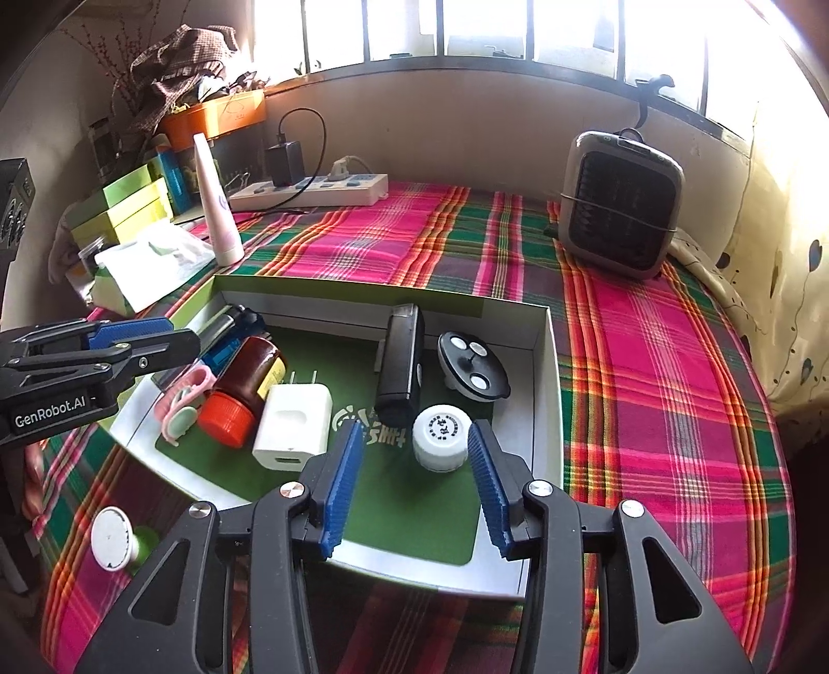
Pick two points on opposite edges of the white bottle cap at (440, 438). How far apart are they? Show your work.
True size ≈ 3.1 cm
Opposite edges: (436, 472), (444, 405)
Size in the image = √((444 − 436)² + (472 − 405)²) = 67 px
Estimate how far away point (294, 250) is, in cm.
29.4
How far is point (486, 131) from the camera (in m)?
0.399
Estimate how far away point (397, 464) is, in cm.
14.4
